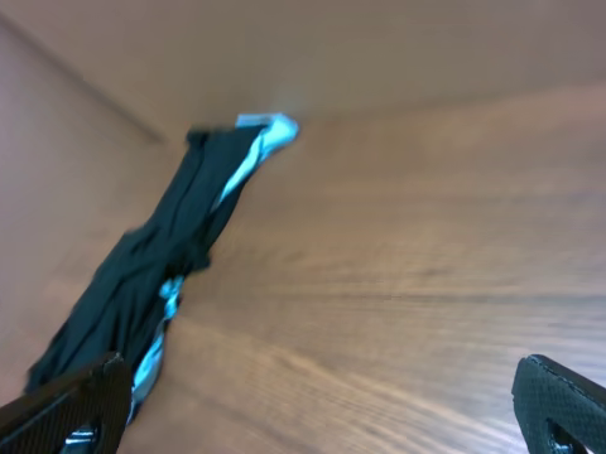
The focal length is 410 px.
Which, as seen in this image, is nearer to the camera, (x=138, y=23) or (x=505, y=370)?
(x=505, y=370)

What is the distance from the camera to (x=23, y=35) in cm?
83.2

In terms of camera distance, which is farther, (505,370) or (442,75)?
(442,75)

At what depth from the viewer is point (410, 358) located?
0.366 meters

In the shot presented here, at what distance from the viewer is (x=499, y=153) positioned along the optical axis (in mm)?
443

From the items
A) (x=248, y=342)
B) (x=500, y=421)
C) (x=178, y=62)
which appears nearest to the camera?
(x=500, y=421)

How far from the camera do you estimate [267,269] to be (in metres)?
0.540

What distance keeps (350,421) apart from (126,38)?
0.663 meters

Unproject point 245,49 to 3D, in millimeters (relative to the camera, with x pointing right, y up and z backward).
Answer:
(-82, 257, -595)

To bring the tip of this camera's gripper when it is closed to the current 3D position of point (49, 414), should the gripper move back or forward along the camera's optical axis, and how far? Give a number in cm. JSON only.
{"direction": "back", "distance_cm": 2.5}

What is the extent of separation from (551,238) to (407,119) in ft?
0.889

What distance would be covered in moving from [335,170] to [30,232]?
683 millimetres

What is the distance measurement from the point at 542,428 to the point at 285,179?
0.569 metres

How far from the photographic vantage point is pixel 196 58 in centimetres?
65.6

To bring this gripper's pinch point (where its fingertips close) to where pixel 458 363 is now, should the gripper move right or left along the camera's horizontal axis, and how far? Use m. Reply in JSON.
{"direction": "right", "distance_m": 0.128}

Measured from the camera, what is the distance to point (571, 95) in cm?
43.4

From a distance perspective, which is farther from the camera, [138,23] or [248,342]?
[138,23]

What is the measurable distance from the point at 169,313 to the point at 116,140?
57.4 cm

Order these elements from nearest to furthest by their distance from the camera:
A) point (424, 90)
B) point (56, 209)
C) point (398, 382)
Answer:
point (398, 382), point (424, 90), point (56, 209)

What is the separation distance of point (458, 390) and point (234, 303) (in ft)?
0.986

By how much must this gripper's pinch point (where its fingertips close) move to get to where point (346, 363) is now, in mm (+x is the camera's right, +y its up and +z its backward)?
(39, -99, -304)

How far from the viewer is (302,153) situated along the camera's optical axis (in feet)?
2.141

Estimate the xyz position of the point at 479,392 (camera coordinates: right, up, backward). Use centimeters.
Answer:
(14.1, -13.3, -32.0)

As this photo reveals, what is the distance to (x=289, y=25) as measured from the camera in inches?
20.63

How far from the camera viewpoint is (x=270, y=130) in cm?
69.8

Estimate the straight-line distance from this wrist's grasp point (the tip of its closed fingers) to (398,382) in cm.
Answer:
29.6

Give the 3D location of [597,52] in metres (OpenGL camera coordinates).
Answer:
(0.302, 0.179, -0.401)
